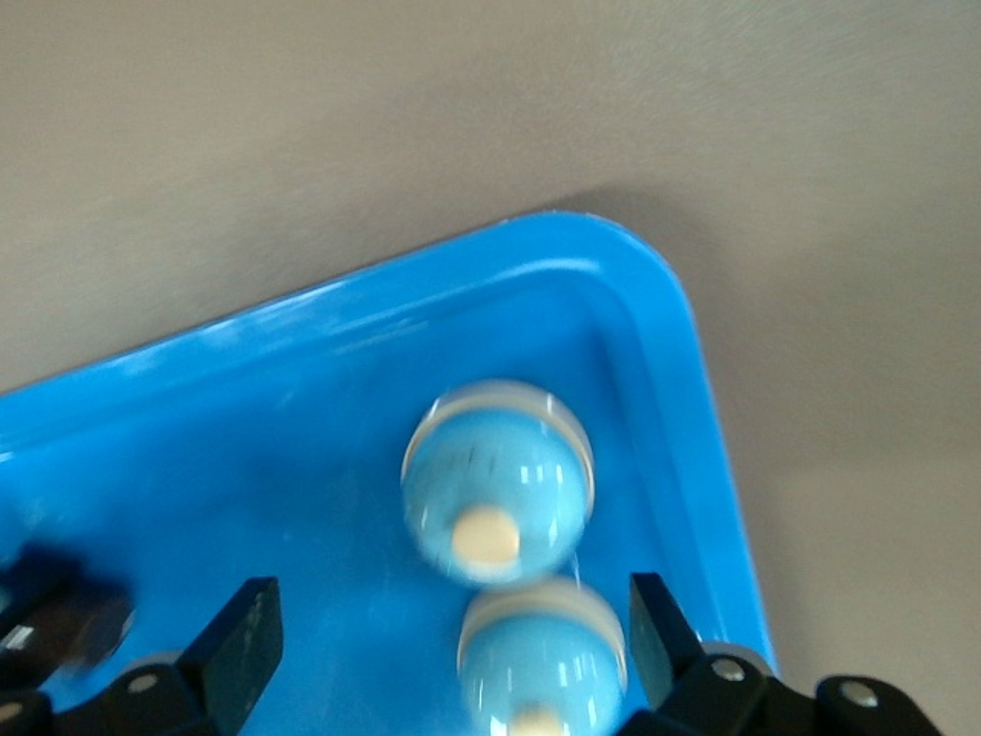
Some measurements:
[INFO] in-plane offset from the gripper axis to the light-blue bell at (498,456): 1.2 cm right, 3.3 cm up
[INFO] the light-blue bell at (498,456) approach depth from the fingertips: 1.5 cm
